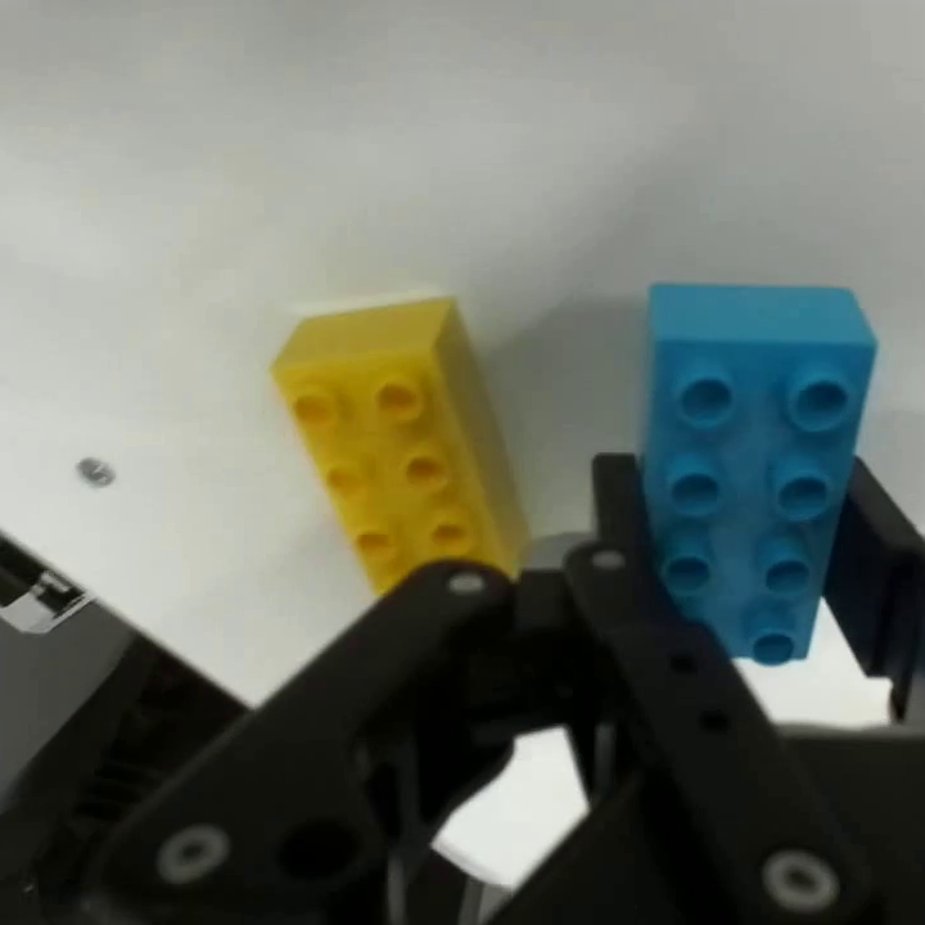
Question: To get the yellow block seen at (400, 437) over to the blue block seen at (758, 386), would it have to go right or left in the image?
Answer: Right

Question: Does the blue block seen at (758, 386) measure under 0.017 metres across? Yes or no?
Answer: No

